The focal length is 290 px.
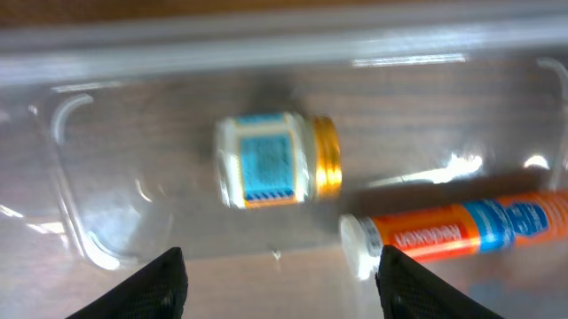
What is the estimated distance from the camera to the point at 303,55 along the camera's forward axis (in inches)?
5.81

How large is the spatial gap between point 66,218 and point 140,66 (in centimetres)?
10.1

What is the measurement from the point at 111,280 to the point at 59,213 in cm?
5.3

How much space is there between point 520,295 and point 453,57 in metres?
0.189

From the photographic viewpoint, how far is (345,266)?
0.192m

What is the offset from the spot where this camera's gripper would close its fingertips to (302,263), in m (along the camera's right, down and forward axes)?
(0.012, 0.034, 0.093)

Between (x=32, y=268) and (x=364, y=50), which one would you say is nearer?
(x=364, y=50)

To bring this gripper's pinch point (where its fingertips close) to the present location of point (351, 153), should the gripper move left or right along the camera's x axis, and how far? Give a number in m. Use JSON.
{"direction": "right", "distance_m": 0.039}

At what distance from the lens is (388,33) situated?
0.147 metres

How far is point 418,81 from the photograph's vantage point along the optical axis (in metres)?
0.156

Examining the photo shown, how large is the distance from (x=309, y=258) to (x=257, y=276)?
3.6 cm

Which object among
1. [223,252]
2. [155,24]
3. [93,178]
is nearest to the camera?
[155,24]

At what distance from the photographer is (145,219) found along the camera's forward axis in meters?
0.169

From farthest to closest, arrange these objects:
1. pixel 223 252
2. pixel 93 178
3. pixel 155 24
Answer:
pixel 223 252 > pixel 93 178 > pixel 155 24

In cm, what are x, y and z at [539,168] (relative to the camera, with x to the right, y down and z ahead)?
(16.0, 0.5, 18.0)

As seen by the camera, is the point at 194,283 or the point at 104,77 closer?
the point at 104,77

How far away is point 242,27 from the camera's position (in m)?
0.141

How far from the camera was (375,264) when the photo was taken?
6.10 inches

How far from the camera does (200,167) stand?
6.37 inches

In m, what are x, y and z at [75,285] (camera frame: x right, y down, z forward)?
(-0.133, 0.080, 0.181)

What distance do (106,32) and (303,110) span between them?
103 millimetres

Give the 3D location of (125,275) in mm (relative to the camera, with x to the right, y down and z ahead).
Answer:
(-101, 73, 180)

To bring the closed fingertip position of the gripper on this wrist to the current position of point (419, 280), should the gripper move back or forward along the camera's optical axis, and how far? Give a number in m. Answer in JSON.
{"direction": "back", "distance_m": 0.025}

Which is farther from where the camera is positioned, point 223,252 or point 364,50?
point 223,252

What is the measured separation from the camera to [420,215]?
0.160 m

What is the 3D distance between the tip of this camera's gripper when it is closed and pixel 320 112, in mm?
89

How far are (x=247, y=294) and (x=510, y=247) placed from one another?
0.607 feet
